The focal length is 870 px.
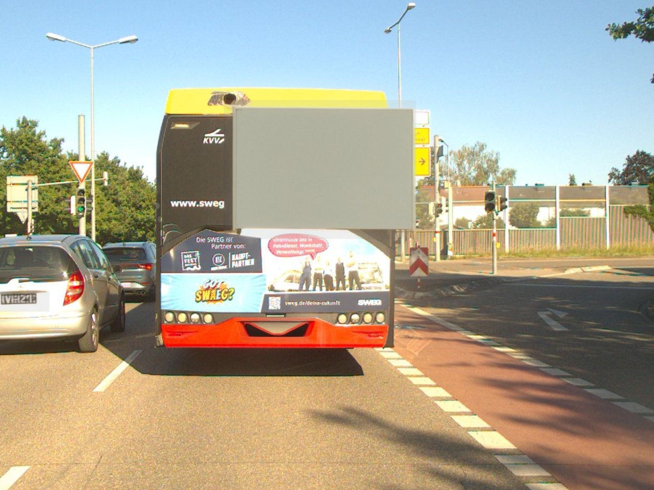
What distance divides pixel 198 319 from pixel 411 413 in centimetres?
254

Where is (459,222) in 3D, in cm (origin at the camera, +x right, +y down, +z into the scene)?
(997, -163, 6642)

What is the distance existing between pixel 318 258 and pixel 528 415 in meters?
2.61

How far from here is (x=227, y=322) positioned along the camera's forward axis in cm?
900

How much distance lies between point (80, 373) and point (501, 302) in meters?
13.4

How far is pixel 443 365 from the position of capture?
423 inches

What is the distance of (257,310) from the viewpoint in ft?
29.6

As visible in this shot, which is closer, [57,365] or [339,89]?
[339,89]

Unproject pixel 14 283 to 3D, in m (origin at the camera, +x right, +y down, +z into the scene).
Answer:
(-4.08, 0.49, 11.15)

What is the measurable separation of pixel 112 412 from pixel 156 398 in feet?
2.40

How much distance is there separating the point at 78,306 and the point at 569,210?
59.7 m

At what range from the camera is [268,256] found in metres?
9.04

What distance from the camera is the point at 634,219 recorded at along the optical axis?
67.6 metres

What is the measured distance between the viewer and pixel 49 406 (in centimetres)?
798

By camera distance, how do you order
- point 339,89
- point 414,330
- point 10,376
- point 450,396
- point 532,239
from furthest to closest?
point 532,239
point 414,330
point 10,376
point 339,89
point 450,396

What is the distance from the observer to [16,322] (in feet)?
36.4

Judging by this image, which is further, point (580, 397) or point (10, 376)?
point (10, 376)

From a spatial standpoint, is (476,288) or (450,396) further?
(476,288)

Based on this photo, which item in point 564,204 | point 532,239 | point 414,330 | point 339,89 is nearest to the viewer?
point 339,89

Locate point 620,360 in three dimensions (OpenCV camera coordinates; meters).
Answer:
(3.80, 1.44, 11.51)

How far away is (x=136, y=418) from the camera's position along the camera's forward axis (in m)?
7.37

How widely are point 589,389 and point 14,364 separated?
271 inches

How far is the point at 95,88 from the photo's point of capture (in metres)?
32.4
